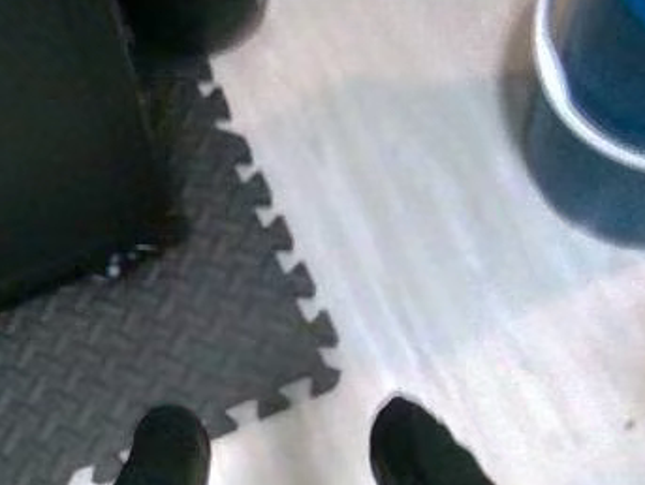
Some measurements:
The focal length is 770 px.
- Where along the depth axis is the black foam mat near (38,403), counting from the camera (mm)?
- around 695 mm
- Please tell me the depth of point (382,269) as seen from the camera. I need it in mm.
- around 754 mm
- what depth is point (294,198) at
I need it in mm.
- around 779 mm
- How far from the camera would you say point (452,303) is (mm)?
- around 741 mm
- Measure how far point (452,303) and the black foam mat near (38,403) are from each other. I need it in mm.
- around 403 mm
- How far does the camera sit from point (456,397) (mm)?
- around 708 mm
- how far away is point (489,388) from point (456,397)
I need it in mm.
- around 32 mm
